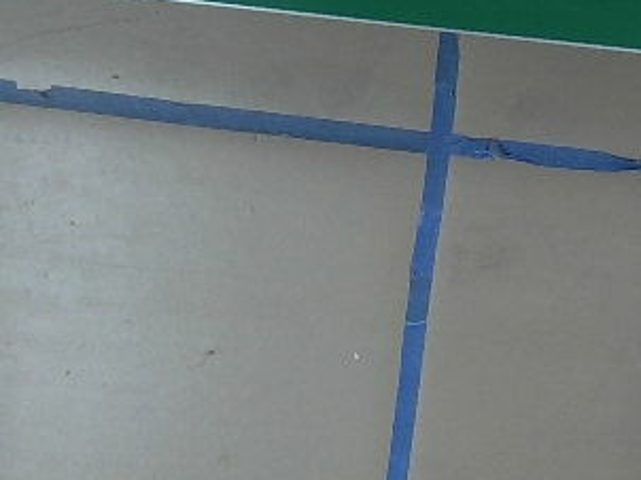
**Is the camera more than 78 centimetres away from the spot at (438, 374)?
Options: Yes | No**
No

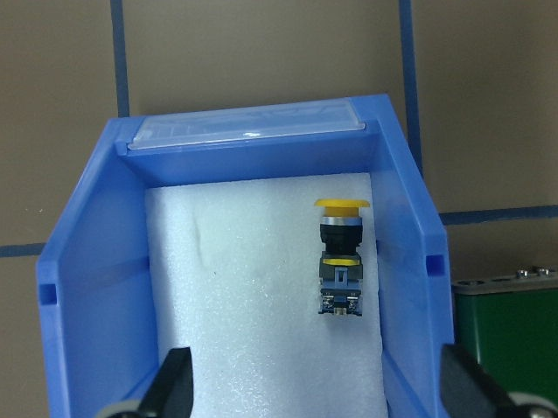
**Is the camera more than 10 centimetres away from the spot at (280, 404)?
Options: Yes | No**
Yes

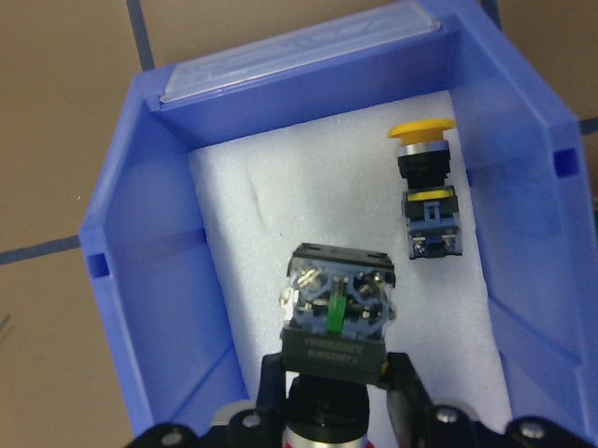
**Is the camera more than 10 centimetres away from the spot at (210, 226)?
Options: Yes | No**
Yes

